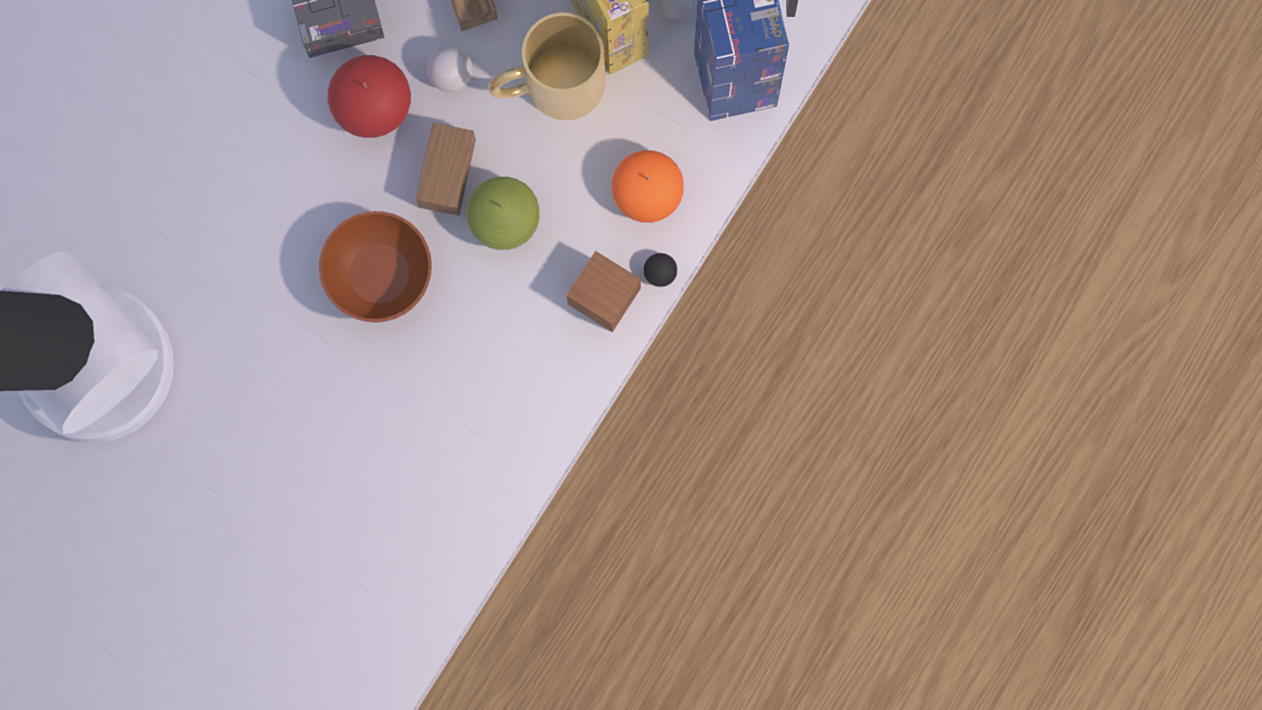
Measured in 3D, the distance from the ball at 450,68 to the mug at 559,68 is 0.1 m.
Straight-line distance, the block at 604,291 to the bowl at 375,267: 0.2 m.
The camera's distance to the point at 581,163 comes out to 2.6 m.
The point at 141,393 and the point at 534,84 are 0.5 m apart.
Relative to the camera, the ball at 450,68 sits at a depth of 2.6 m.
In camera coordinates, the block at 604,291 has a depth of 2.6 m.
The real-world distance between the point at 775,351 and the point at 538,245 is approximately 0.7 m.
